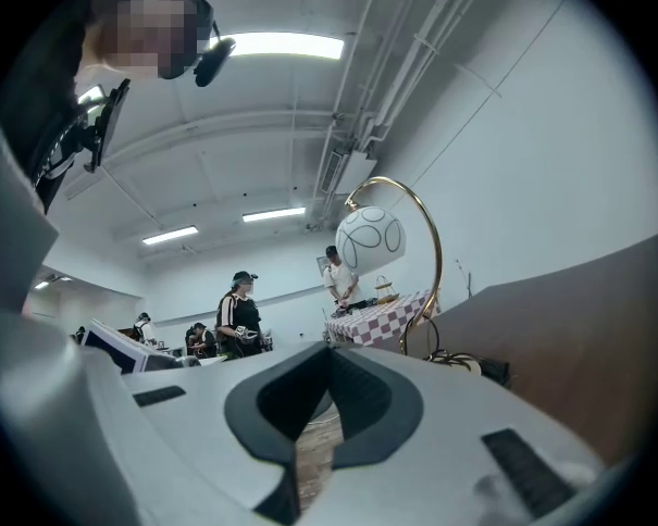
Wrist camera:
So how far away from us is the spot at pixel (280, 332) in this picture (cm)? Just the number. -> 358.5
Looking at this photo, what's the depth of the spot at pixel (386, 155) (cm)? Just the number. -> 233.3
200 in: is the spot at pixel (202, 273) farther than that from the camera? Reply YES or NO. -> NO
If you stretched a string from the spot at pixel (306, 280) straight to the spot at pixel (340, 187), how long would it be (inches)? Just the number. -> 91.8
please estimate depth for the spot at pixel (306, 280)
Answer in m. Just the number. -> 4.045
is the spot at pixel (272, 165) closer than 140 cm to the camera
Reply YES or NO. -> NO
